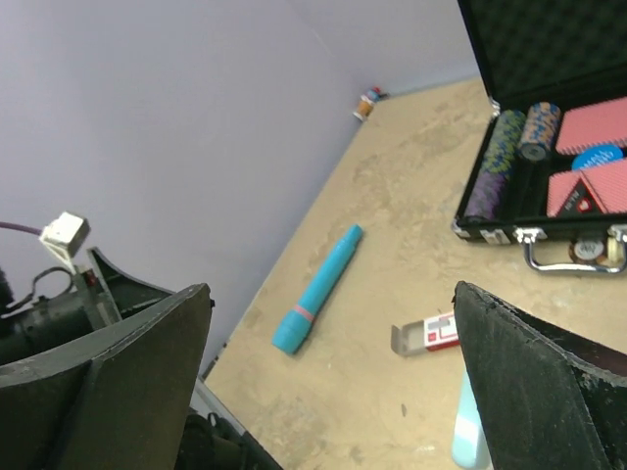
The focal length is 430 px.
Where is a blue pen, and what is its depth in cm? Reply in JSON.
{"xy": [295, 327], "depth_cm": 64.4}
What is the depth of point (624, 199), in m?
0.417
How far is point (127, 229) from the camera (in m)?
0.750
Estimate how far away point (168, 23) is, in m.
0.757
